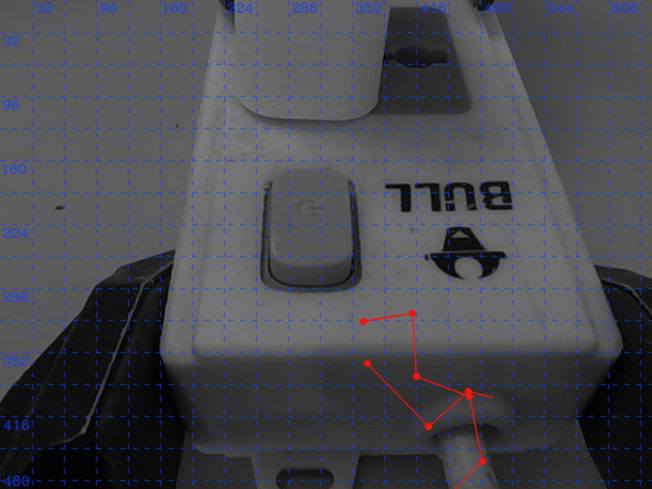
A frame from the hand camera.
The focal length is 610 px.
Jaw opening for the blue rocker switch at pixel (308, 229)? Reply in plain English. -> Measured across, the blue rocker switch at pixel (308, 229) comes to 1.2cm.
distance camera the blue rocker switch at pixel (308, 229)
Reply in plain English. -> The blue rocker switch at pixel (308, 229) sits 7.8cm from the camera.
